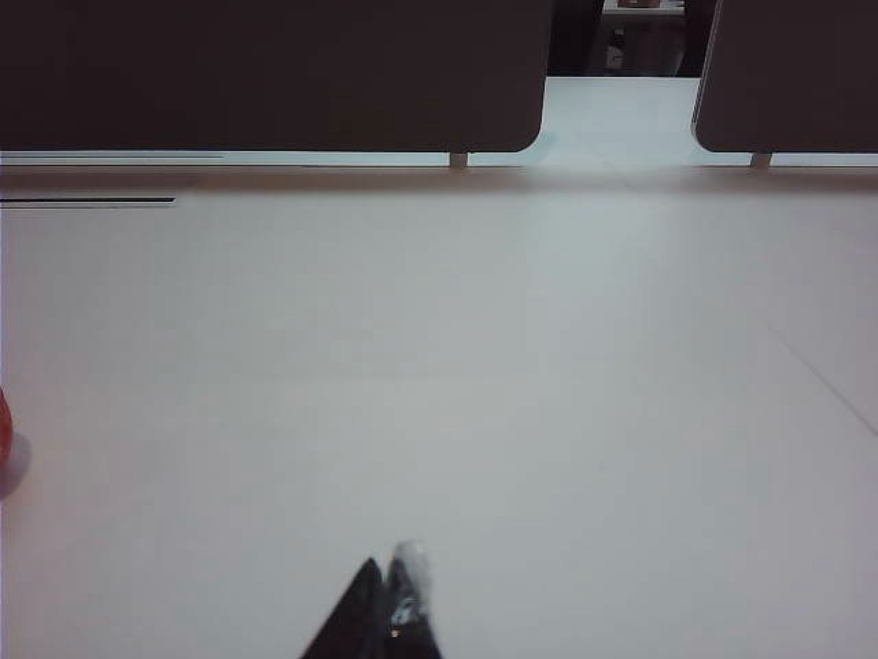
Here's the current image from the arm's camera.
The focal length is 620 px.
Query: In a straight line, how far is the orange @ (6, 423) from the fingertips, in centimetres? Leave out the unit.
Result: 31.4
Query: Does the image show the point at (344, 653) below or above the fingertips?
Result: below
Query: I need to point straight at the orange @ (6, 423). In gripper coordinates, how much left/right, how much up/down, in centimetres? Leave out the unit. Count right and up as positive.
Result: (-22.1, -12.8)
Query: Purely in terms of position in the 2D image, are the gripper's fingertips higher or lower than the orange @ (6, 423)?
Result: lower
